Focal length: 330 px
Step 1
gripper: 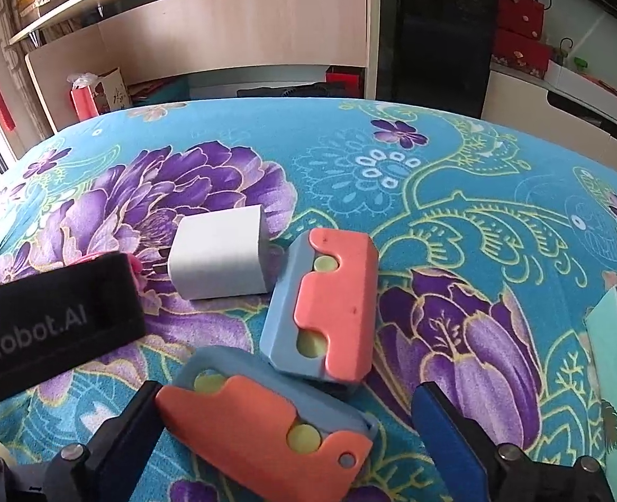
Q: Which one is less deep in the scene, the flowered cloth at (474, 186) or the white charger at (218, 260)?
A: the white charger
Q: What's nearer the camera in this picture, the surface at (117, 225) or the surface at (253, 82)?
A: the surface at (117, 225)
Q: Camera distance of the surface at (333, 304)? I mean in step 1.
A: 0.121 metres
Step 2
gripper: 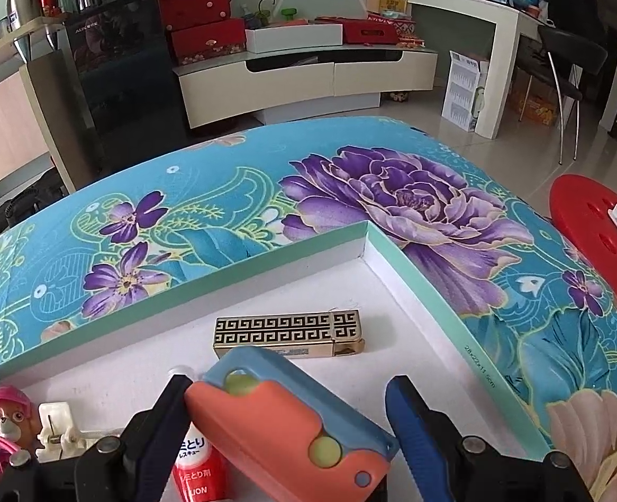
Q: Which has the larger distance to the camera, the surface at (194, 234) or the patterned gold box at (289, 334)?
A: the surface at (194, 234)
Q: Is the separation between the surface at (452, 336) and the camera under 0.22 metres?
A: yes
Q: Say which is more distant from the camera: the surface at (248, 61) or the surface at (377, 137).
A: the surface at (248, 61)
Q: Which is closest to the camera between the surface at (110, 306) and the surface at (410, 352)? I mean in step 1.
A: the surface at (110, 306)
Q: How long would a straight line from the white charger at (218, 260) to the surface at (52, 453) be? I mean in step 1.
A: 0.117 metres
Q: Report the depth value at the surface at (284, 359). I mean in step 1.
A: 0.108 metres
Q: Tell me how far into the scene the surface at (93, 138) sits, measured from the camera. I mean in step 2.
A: 1.189 metres
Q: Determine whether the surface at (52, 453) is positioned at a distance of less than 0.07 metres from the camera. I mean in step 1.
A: no
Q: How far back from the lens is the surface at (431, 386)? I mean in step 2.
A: 0.158 metres
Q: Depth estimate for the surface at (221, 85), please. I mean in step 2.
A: 1.106 metres
